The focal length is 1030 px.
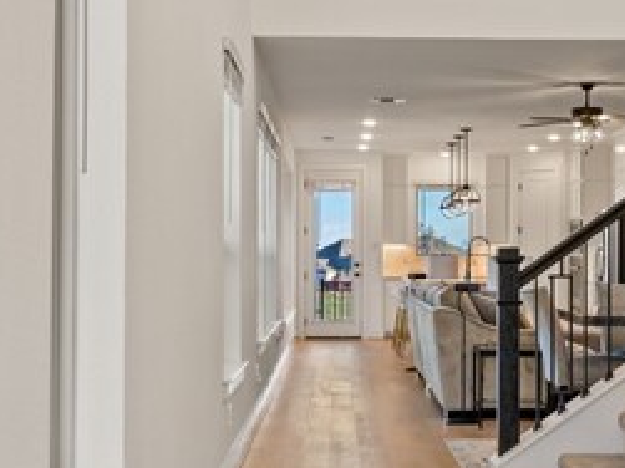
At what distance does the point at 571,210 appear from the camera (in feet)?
45.7

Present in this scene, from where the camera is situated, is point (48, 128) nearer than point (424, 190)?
Yes

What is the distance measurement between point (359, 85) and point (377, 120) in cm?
238

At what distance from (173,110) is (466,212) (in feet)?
36.1

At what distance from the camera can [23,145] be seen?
173 centimetres

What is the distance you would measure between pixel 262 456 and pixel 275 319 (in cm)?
387

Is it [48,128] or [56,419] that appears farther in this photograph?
[56,419]

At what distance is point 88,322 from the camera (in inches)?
99.8

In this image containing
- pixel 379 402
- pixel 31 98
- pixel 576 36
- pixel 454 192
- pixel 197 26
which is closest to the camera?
pixel 31 98

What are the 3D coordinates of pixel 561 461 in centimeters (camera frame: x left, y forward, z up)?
(-101, 416, -93)

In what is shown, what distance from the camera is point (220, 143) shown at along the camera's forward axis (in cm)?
470

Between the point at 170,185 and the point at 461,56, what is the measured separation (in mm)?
4253

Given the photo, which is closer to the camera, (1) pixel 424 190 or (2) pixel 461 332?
(2) pixel 461 332

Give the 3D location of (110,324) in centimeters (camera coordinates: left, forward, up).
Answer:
(49, 253, -22)

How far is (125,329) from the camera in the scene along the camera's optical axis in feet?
8.46

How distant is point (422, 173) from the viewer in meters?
14.3

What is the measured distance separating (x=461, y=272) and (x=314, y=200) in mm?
2251

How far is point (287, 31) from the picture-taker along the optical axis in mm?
6536

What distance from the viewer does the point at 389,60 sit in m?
7.34

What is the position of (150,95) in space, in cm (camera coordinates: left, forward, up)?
(46, 297, 39)

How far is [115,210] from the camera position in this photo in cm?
255

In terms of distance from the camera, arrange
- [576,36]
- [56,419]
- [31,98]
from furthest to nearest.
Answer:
[576,36], [56,419], [31,98]

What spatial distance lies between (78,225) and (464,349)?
480cm
